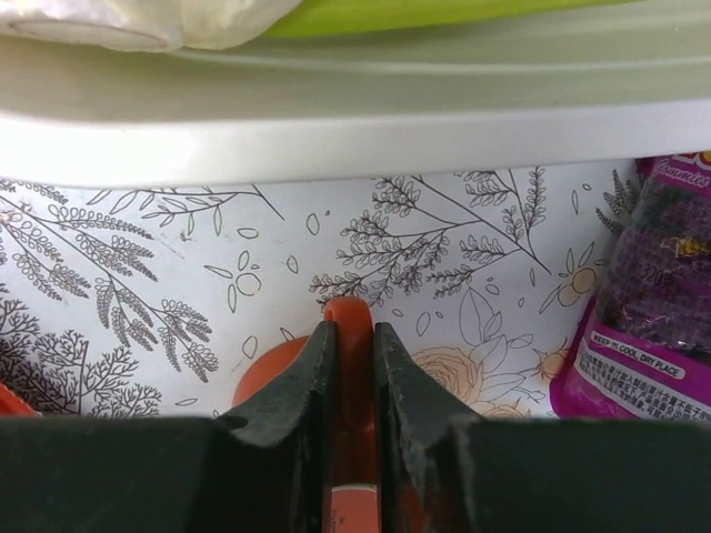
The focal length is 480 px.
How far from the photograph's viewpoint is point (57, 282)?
146mm

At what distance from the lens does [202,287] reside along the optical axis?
15.6cm

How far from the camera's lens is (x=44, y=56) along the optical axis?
0.214ft

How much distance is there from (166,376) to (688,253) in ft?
0.563

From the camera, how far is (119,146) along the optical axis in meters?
0.061

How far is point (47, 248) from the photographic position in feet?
0.466

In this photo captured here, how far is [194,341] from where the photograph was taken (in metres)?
0.163

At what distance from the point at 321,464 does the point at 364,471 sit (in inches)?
1.90

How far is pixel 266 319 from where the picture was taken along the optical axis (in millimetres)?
165

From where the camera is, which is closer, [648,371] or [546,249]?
[648,371]

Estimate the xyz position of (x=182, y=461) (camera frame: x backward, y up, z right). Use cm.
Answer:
(-3.2, -1.3, -1.2)

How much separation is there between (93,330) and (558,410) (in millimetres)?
177

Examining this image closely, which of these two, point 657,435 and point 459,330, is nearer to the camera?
point 657,435

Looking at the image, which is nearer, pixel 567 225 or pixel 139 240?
pixel 139 240

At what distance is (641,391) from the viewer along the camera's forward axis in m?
0.155

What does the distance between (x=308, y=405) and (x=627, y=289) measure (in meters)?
0.126

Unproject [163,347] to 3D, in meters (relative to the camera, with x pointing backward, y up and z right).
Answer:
(-0.161, -0.027, -0.065)
